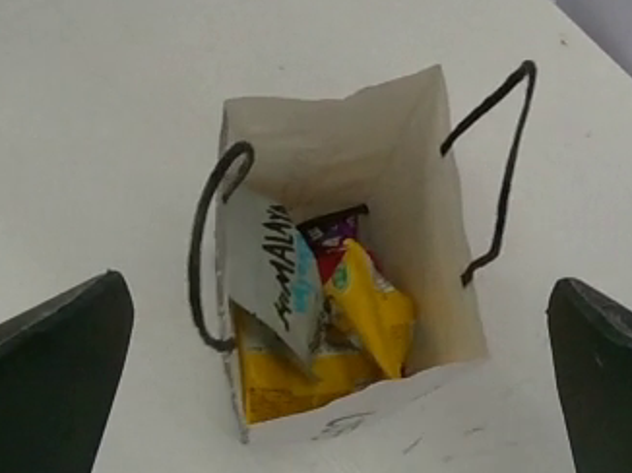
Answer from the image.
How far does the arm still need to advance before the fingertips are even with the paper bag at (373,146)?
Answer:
18.1 cm
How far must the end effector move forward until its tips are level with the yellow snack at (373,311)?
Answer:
10.0 cm
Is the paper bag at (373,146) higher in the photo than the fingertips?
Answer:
yes
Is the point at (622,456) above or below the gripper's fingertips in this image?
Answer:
below
